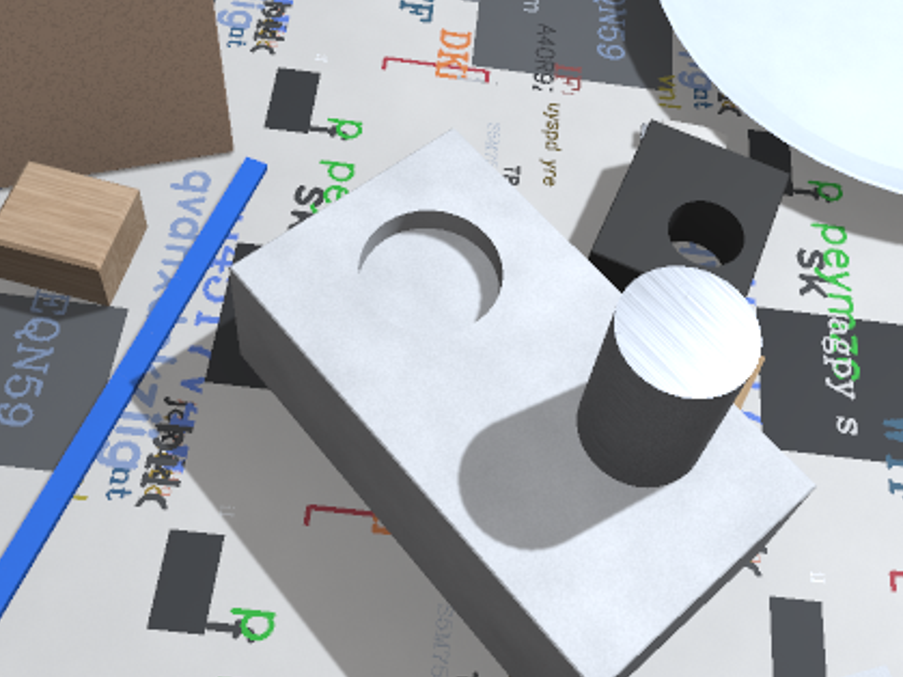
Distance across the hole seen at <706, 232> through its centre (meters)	0.026
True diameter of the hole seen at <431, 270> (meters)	0.042
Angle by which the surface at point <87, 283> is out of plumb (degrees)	0
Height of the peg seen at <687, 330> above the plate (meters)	0.055
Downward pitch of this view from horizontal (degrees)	61
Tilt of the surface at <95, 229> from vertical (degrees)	90
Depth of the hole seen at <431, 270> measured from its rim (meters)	0.010
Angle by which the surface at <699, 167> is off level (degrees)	0
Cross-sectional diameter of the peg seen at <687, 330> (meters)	0.036
